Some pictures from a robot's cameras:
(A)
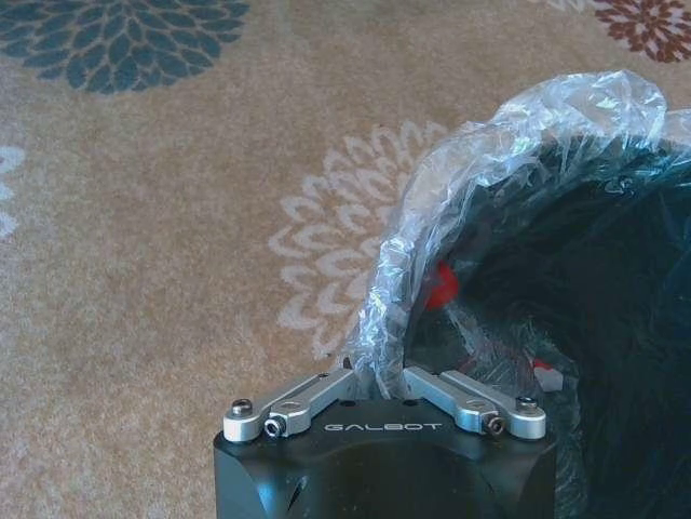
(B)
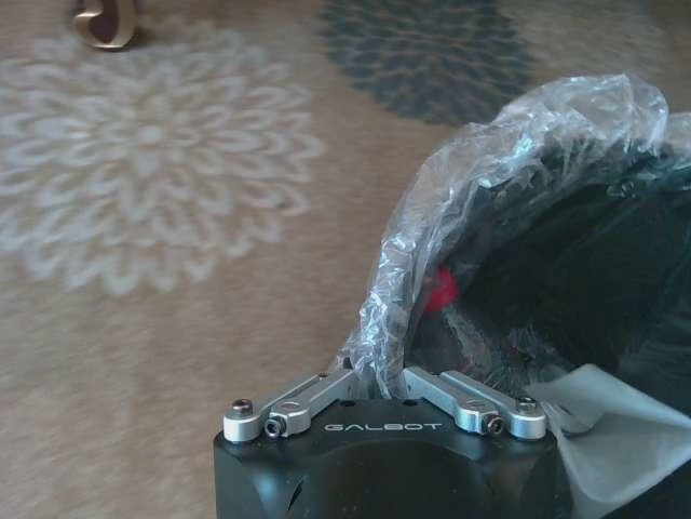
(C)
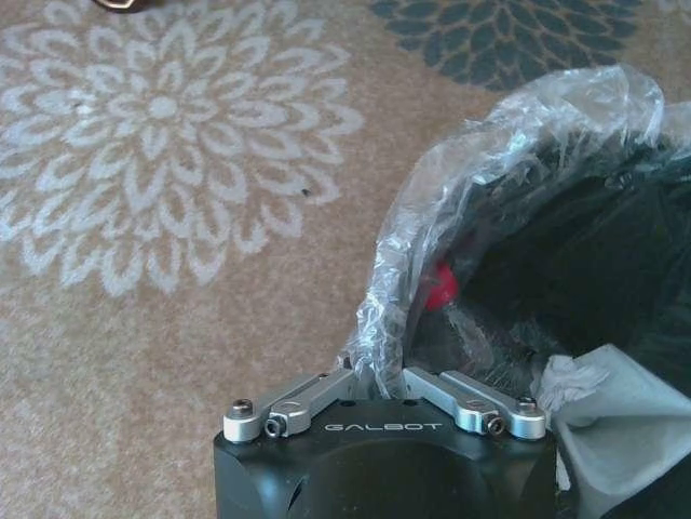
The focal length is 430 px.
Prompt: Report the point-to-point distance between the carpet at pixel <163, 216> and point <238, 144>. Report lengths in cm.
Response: The 3D distance between the carpet at pixel <163, 216> and point <238, 144> comes to 11.6 cm.

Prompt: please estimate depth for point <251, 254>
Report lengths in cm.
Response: The camera is separated from point <251, 254> by 44.0 cm.

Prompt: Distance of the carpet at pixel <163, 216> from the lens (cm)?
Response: Along the camera's viewing axis, the carpet at pixel <163, 216> is 44.8 cm out.

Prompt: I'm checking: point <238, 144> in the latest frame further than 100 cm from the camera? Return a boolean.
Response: false

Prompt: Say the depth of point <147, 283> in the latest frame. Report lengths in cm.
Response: Looking through the camera, point <147, 283> in the latest frame is about 42.4 cm away.

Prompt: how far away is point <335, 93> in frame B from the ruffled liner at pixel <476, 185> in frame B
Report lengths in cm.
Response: From the ruffled liner at pixel <476, 185> in frame B to point <335, 93> in frame B it is 54.2 cm.

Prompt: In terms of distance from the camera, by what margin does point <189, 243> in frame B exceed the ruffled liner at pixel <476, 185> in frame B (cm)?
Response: Taking the ruffled liner at pixel <476, 185> in frame B as the reference, point <189, 243> in frame B is farther away by 35.4 cm.

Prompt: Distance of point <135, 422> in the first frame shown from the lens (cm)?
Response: The distance from the camera to point <135, 422> in the first frame shown is 44.9 cm.

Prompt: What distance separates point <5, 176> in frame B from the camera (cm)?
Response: The depth of point <5, 176> in frame B is 51.0 cm.

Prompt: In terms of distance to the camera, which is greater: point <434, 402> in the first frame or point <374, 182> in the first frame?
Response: Ranking point <434, 402> in the first frame and point <374, 182> in the first frame by depth, the farther comes out as point <374, 182> in the first frame.

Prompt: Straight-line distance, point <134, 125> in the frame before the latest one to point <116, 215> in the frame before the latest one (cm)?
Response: Between point <134, 125> in the frame before the latest one and point <116, 215> in the frame before the latest one, the distance is 13.7 cm.

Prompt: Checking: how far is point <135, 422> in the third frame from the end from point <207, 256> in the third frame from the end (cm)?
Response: In the real scene, point <135, 422> in the third frame from the end and point <207, 256> in the third frame from the end are separated by 20.0 cm, point to point.

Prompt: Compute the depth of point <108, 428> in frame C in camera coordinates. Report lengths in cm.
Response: The camera sees point <108, 428> in frame C at a depth of 38.0 cm.

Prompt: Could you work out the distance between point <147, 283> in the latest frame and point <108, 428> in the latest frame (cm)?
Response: Measured in 3D, the distance from point <147, 283> in the latest frame to point <108, 428> in the latest frame is 13.7 cm.

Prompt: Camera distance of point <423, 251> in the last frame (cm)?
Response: As far as I can tell, point <423, 251> in the last frame is 17.0 cm from the camera.

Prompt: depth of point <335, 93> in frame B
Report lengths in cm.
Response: From the lens, point <335, 93> in frame B is about 64.7 cm away.

